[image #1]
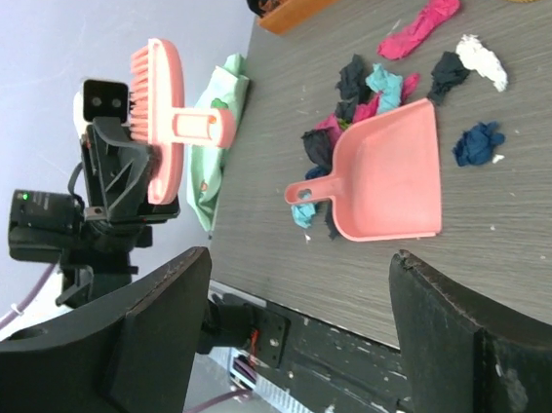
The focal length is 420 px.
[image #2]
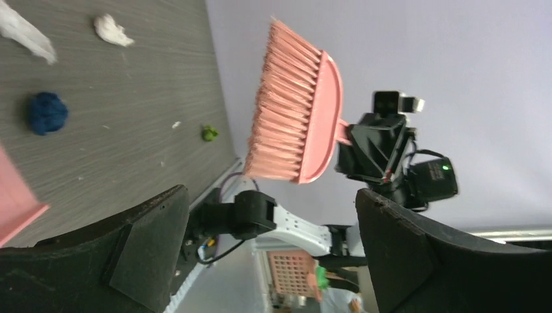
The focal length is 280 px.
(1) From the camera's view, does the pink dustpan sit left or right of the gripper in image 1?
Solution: Right
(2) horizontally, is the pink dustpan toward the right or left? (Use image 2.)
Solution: Left
